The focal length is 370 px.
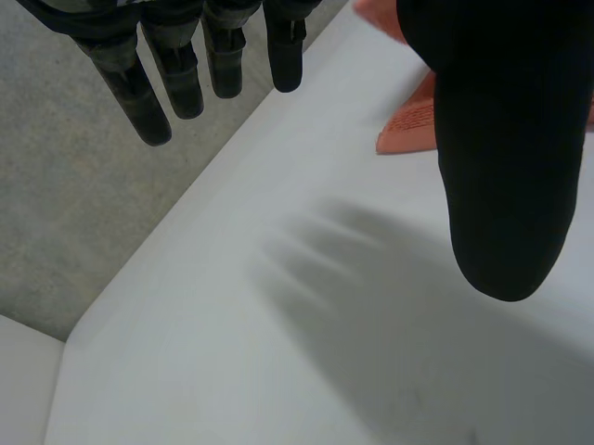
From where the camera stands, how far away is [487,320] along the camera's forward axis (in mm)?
143

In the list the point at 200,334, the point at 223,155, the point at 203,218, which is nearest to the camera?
the point at 200,334

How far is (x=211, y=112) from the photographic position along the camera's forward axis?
0.634 m

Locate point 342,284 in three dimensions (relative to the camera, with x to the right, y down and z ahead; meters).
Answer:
(0.026, 0.034, 0.214)

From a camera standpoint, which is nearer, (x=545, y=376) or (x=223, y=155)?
(x=545, y=376)

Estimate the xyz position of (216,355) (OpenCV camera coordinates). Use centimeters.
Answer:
(-5.8, 9.3, 26.0)

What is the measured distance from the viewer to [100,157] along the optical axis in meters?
0.574

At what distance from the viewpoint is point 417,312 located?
0.168 metres

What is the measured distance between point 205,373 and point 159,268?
25.2 centimetres

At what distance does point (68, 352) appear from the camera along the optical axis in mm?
549

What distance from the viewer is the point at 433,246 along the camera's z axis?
18.7cm

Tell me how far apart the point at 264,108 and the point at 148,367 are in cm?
45.5

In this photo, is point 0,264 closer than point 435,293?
No

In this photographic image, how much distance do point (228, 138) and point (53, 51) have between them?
11.07 inches

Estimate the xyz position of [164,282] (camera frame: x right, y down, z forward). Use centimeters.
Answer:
(-15.7, 6.7, 42.9)

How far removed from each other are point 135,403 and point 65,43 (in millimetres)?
508

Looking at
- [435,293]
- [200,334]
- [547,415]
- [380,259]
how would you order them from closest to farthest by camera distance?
[547,415] < [435,293] < [380,259] < [200,334]

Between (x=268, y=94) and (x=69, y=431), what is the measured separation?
574 mm

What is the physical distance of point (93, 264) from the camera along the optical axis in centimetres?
60.7

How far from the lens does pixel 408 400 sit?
0.468 feet

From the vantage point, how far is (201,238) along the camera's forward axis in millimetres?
431

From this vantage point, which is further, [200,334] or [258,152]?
[258,152]
